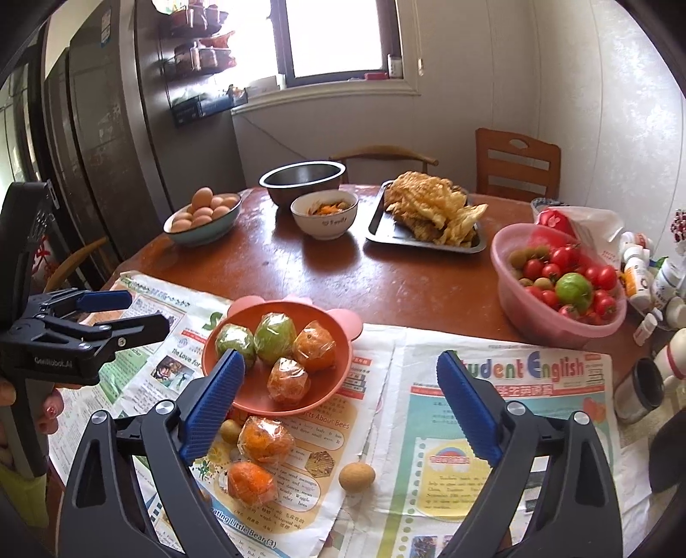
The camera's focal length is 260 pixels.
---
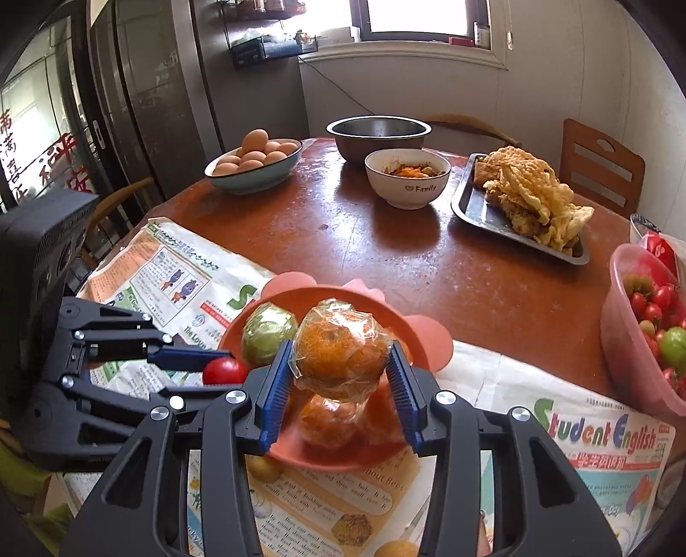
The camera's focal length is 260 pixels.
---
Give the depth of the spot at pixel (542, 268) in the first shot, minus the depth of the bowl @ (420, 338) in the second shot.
0.102m
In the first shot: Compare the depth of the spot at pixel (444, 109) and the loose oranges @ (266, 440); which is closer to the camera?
The loose oranges @ (266, 440)
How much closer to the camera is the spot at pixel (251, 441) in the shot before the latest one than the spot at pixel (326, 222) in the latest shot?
0.155m
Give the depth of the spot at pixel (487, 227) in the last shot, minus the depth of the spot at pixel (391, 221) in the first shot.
-0.206m
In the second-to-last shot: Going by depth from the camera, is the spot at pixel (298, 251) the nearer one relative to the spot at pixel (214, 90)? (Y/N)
Y
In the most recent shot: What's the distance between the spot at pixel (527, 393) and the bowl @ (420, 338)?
0.100m
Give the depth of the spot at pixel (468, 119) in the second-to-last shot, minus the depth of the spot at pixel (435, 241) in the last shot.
0.629m
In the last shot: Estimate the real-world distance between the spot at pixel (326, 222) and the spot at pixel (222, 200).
0.217m
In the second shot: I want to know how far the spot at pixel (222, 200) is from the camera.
0.408m
